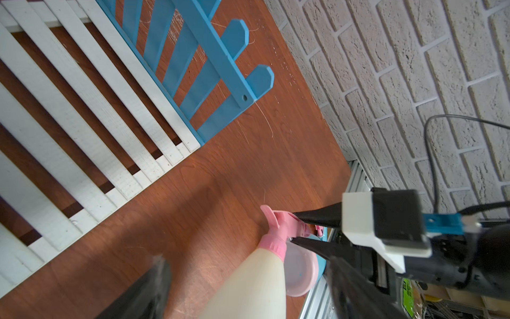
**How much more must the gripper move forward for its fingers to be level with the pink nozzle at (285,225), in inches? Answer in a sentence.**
The fingertips would draw level with the pink nozzle at (285,225) after a forward move of 4.2 in.

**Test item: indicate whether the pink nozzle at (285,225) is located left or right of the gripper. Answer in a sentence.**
To line up with the pink nozzle at (285,225), the gripper must shift right.

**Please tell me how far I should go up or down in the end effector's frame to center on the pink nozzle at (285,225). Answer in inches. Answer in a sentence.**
For the arm to point straight at the pink nozzle at (285,225), its up/down shift in the end effector's frame is 3.1 in down.

